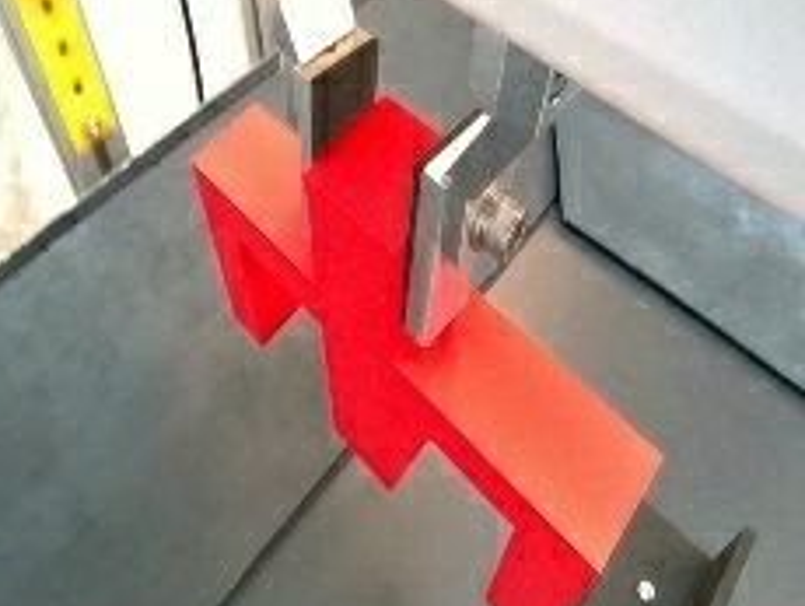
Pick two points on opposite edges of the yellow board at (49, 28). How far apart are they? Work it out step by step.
Physical size ≈ 3.3 cm
Edge pixels: (28, 37), (83, 15)
Apparent size = sqrt((83 - 28)^2 + (37 - 15)^2) = 59 px
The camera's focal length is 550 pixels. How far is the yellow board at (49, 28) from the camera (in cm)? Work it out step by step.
Depth = focal length * physical size / apparent size = 550 * 3.3 / 59 = 30.8 cm
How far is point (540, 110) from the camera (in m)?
0.106
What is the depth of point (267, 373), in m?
0.383
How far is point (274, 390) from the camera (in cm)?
38.5
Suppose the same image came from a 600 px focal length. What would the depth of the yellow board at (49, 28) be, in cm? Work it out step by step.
Depth = focal length * physical size / apparent size = 600 * 3.3 / 59 = 33.6 cm
